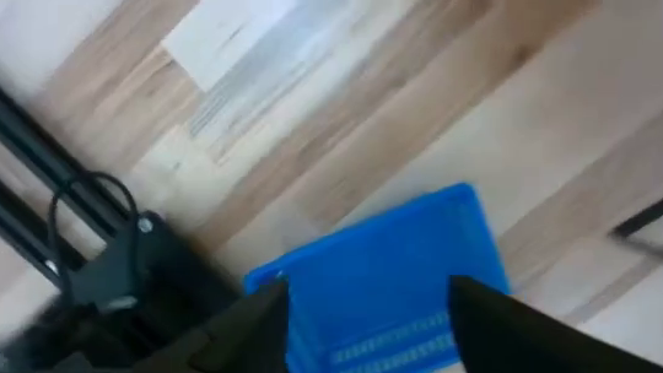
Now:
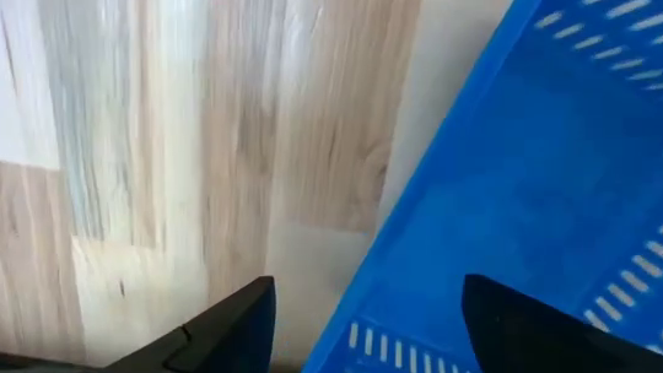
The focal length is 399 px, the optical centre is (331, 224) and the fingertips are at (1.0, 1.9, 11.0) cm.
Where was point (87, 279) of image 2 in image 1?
[163, 147]
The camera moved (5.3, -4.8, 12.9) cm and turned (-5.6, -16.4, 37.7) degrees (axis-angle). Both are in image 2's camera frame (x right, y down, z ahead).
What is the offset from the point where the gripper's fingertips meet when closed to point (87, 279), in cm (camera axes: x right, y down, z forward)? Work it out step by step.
Same point in image 1: (163, 147)
Lens distortion: small
With the camera's turn undone = (163, 147) rotated by (5.6, 16.4, -37.7) degrees = (255, 193)
Parallax in x = 255 - 87 = 168 px
Pixels from centre = 255 - 331 = -76 px
Depth = (focal length × move right - pixels from centre × move ahead) / parallax = (399 × 5.3 - (-76) × 12.9) / 168 = (2114.7 - (-980.4)) / 168 = 3095.1 / 168 = 18.4 cm
Right of the camera ≈ -11.4 cm
Down from the camera ≈ 2.5 cm
Offset = (right, down, depth) - fingertips = (-11.4, 2.5, 18.4) - (1.0, 1.9, 11.0) = (-12.4, 0.6, 7.4) cm
Between the fingers? no
